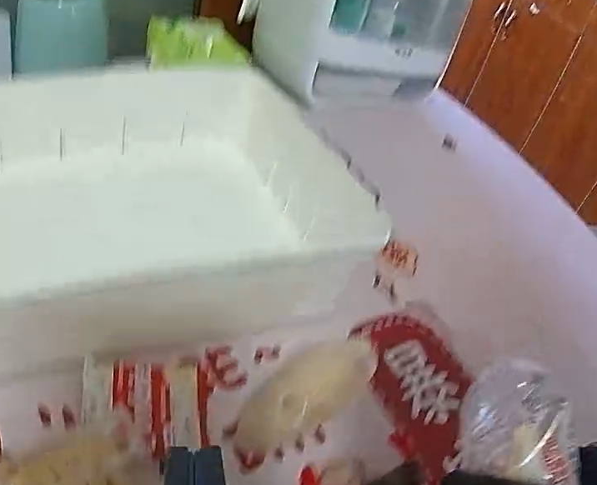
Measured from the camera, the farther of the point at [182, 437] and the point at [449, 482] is the point at [182, 437].
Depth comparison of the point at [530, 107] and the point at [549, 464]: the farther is the point at [530, 107].
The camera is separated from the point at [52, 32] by 475mm.
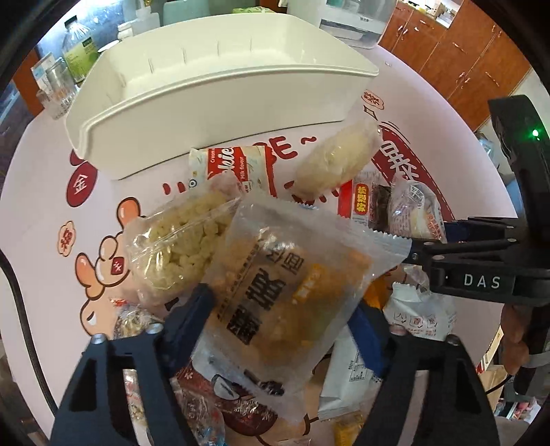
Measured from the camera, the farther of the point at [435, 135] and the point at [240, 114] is the point at [435, 135].
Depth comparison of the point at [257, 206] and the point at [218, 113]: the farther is the point at [218, 113].
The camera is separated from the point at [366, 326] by 75mm.
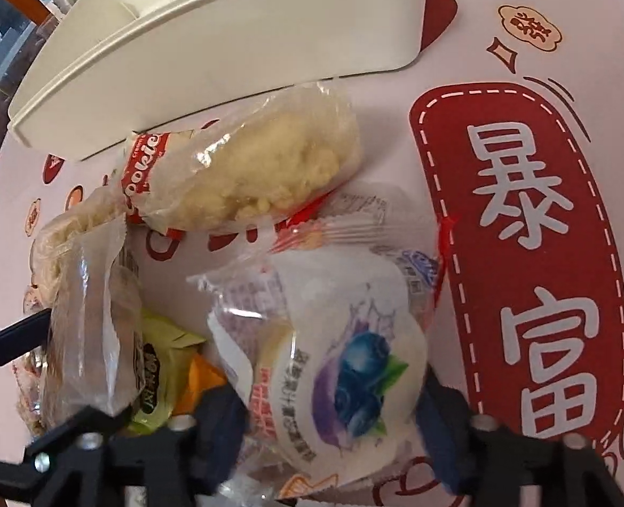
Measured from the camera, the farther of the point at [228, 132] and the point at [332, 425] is the point at [228, 132].
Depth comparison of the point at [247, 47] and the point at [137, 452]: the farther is the point at [247, 47].
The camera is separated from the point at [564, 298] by 116mm.
